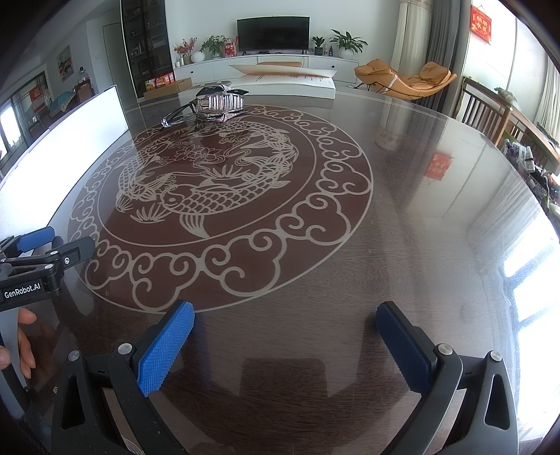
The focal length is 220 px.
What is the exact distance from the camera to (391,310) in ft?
0.307

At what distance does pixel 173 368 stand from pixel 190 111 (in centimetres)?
38.1

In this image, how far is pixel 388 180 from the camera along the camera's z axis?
185 millimetres

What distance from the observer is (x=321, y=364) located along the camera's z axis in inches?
3.82

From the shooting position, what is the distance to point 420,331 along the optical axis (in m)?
0.074

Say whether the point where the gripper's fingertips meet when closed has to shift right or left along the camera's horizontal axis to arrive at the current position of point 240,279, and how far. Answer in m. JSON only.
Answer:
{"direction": "left", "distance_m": 0.027}

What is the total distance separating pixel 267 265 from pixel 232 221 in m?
0.045

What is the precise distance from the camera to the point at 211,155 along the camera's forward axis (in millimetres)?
207

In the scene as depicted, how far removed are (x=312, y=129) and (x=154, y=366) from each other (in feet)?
0.894

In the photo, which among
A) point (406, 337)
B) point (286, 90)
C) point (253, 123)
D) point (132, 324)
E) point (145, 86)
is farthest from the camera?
point (145, 86)

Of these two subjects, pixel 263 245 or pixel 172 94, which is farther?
pixel 172 94

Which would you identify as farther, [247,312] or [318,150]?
[318,150]

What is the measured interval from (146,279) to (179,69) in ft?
10.635

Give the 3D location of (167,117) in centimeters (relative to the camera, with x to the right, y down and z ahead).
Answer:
(-16.5, -17.5, 23.8)

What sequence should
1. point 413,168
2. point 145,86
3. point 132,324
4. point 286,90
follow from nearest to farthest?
1. point 132,324
2. point 413,168
3. point 286,90
4. point 145,86

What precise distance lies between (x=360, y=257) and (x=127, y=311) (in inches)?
6.27

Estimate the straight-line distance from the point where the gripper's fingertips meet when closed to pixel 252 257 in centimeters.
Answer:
3.4

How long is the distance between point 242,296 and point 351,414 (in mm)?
91

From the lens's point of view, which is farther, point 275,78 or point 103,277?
point 275,78

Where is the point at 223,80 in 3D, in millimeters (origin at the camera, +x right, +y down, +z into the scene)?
(-780, -2068, 2136)

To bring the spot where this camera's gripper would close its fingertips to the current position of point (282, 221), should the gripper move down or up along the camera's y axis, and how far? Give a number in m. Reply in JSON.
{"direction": "up", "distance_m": 0.050}

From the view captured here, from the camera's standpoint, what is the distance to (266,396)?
8.7 cm

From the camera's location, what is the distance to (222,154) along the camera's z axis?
0.207m

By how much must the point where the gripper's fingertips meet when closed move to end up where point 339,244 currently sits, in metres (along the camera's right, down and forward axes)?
(0.036, -0.034, 0.011)

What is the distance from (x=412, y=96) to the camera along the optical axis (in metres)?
1.321

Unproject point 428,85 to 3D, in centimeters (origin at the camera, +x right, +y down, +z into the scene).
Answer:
(128.8, -137.4, 120.5)

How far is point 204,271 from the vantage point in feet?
0.421
